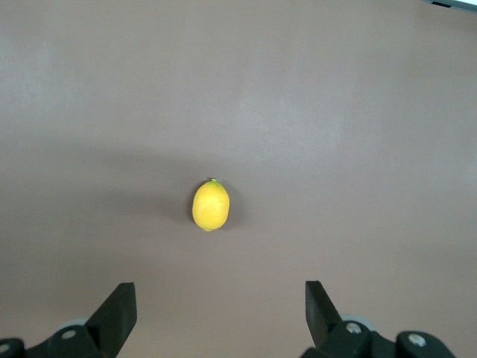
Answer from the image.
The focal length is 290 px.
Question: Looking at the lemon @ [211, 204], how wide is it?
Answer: about 0.063 metres

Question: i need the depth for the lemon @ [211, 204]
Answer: about 0.486 metres

